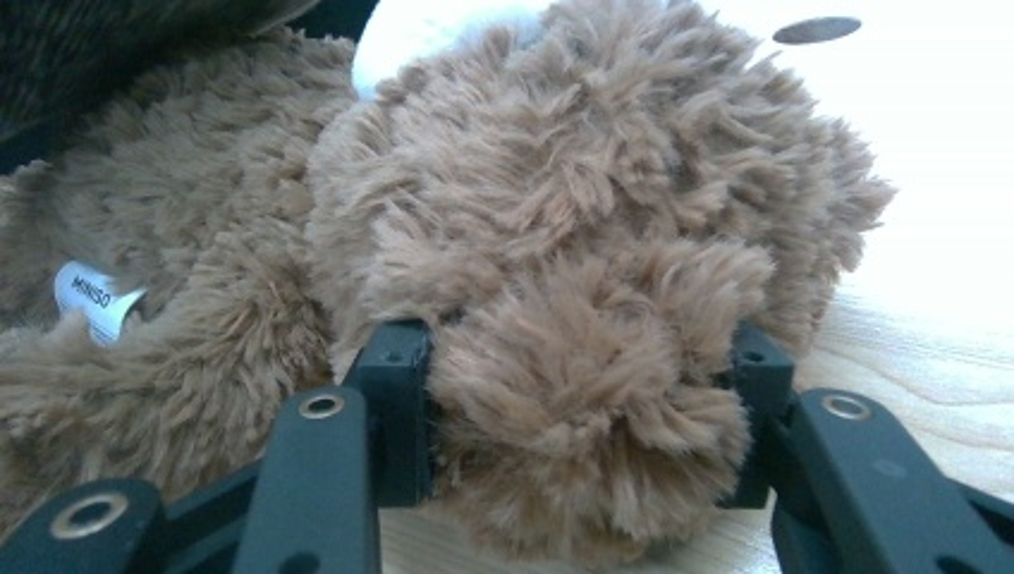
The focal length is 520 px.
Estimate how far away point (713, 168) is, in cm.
8.3
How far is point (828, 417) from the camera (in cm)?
6.6
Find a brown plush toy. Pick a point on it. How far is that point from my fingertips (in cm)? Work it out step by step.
Where the fingertips would meet: pixel (547, 316), depth: about 11.2 cm
Brown plush toy: pixel (589, 194), depth: about 8.0 cm
Ahead = object depth - fingertip depth = 8.0 - 11.2 = -3.2 cm
Right of the fingertips: about 0.4 cm
Down from the fingertips: about -2.1 cm
Distance = sqrt(ahead^2 + right^2 + down^2) = sqrt((-3.2)^2 + 0.4^2 + (-2.1)^2) = 3.8 cm
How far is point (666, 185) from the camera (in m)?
0.081
